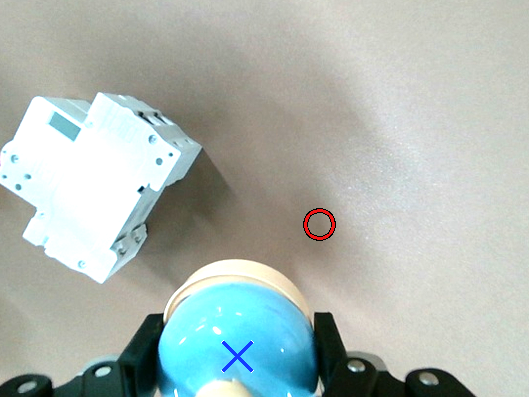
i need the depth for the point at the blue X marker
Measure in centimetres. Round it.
12
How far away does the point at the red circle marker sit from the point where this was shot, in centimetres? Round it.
19
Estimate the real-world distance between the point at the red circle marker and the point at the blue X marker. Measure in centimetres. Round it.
9
